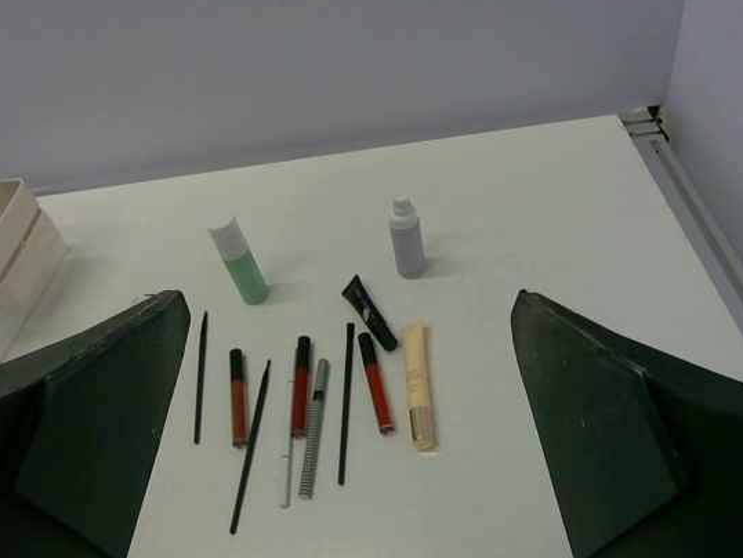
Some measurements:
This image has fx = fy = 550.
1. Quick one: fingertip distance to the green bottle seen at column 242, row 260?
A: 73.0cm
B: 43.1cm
B
